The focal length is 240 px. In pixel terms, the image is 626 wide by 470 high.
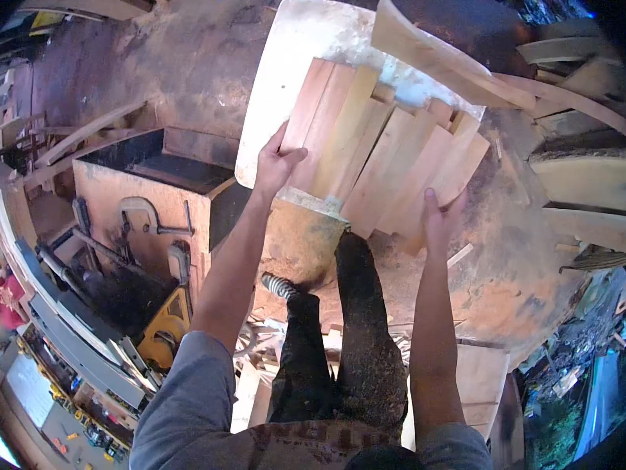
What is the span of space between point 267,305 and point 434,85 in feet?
4.71

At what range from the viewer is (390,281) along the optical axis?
121.4cm

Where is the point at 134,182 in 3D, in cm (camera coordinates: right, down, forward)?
(-46.0, -14.3, 48.6)

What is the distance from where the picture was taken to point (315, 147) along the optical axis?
0.44m

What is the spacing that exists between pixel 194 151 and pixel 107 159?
1.447ft

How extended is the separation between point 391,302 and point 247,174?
106.5 centimetres

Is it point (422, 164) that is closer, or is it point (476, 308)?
point (422, 164)

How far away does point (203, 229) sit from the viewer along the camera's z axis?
0.51 m

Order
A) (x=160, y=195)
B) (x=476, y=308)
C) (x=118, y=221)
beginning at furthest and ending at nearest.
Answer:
1. (x=476, y=308)
2. (x=118, y=221)
3. (x=160, y=195)

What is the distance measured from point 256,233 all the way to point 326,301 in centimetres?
108.1

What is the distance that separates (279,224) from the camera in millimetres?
1155

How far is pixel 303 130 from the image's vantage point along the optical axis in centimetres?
43.0

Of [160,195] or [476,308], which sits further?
[476,308]

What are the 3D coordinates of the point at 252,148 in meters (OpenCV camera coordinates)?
(-0.143, -0.208, 0.539)

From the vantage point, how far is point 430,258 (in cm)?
42.3

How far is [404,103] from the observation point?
418 mm

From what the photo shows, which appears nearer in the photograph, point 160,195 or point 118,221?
point 160,195

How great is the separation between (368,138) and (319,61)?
173mm

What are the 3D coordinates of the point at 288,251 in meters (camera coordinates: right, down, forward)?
(-0.123, 0.083, 1.227)

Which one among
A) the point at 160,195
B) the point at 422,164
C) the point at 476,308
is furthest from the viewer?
the point at 476,308

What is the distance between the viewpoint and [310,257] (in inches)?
47.95

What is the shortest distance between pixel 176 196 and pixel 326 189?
33.8cm

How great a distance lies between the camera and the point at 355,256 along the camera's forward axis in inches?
31.30
